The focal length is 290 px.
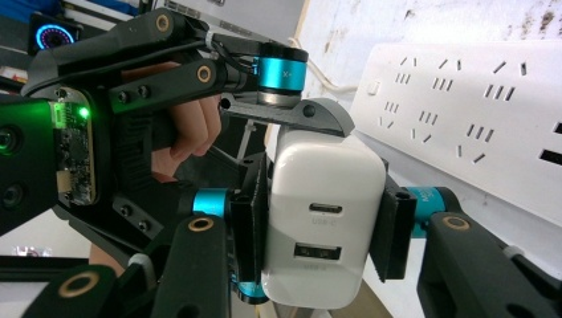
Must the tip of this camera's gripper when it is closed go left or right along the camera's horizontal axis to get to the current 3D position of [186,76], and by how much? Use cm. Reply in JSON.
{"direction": "left", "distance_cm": 3.4}

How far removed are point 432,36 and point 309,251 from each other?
0.878ft

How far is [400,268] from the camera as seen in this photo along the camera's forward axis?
0.317 ft

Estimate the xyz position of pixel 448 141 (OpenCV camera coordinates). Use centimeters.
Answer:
(11.3, -1.2, 19.2)

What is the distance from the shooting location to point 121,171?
9.8 centimetres

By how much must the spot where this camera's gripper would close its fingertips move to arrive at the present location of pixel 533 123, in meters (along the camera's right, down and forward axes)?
(0.123, -0.025, 0.037)

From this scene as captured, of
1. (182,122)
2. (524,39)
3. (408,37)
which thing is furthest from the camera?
(408,37)

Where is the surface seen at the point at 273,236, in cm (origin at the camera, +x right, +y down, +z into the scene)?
(-0.2, 1.8, 6.6)

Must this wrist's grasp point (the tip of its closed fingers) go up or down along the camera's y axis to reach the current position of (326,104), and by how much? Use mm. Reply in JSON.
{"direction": "up", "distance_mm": 20}

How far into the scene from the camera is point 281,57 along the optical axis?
0.070m

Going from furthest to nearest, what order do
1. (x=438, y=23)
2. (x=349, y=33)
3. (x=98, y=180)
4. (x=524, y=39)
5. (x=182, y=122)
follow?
(x=349, y=33), (x=438, y=23), (x=524, y=39), (x=182, y=122), (x=98, y=180)

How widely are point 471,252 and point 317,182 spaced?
0.158ft

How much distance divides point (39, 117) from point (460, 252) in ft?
0.405

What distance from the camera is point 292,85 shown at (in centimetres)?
7.1

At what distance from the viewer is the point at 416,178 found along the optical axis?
24.4 centimetres

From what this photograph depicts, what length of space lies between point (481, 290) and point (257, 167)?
0.078 m

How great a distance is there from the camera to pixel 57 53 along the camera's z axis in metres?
0.092

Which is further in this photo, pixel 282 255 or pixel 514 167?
pixel 514 167

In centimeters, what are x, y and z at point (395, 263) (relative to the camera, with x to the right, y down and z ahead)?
(3.8, 3.5, 9.5)

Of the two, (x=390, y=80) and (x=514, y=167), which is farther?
(x=390, y=80)

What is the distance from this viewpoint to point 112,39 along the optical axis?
84mm

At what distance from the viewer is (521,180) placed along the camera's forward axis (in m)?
0.149

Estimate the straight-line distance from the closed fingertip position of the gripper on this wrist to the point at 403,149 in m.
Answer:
0.145

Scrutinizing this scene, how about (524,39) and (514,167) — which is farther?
(524,39)

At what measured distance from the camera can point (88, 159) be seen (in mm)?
91

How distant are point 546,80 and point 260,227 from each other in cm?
16.5

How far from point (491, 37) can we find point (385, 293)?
0.720 feet
